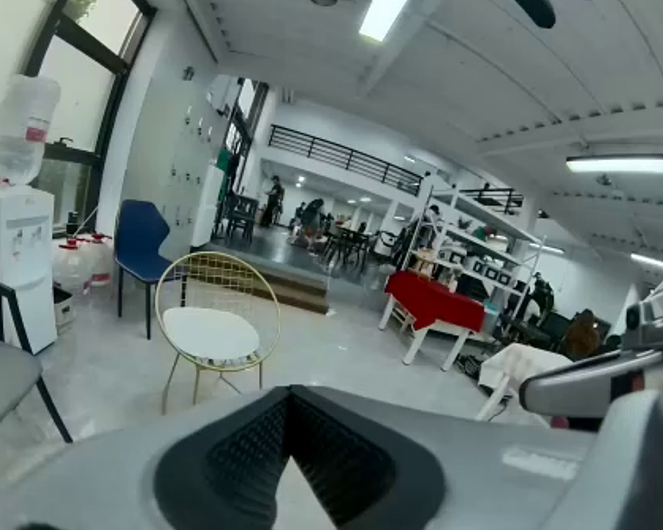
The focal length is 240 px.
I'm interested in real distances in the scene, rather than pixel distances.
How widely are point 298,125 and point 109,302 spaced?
4.715 m

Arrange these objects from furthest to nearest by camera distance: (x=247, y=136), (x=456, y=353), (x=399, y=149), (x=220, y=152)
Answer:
(x=399, y=149) → (x=247, y=136) → (x=220, y=152) → (x=456, y=353)

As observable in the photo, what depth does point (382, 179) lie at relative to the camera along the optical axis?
5.042 meters

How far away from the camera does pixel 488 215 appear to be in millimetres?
2968

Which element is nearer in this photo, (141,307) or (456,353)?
(141,307)

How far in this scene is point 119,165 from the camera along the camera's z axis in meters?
1.433

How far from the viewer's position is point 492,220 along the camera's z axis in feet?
10.091

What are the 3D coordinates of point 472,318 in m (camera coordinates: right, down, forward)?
(1.331, 0.486, 2.139)

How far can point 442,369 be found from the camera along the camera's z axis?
2311 mm

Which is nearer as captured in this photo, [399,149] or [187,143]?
[187,143]

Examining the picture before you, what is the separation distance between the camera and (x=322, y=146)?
4698 mm

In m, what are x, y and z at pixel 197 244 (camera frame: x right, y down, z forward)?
(-1.603, -0.263, 2.578)

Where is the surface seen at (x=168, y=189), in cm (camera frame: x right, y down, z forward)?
(-130.3, -64.7, 162.4)

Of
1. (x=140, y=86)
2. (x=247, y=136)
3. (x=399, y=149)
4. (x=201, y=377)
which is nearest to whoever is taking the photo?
(x=201, y=377)

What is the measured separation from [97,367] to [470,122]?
4.353m

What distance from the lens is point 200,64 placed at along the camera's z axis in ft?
6.410

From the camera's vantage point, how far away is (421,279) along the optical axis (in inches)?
97.74

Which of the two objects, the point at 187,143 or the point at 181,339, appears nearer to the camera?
the point at 181,339

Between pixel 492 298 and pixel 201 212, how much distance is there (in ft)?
15.191

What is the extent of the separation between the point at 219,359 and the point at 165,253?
1697mm

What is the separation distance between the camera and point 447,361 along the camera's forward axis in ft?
7.490

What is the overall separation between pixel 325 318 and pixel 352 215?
3086 millimetres

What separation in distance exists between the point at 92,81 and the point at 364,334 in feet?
11.031
